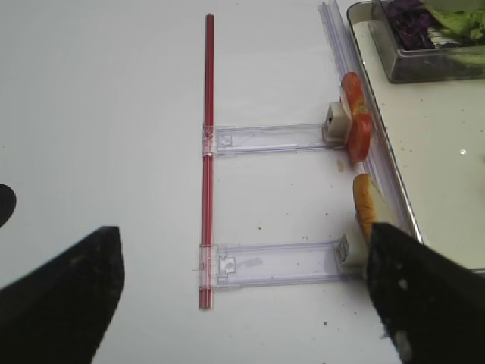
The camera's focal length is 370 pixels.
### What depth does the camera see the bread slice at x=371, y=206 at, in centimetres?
roughly 26.6 centimeters

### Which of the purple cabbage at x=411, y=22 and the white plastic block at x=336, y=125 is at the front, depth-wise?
the white plastic block

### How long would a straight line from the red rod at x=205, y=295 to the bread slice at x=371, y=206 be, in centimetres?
roughly 15.8 centimeters

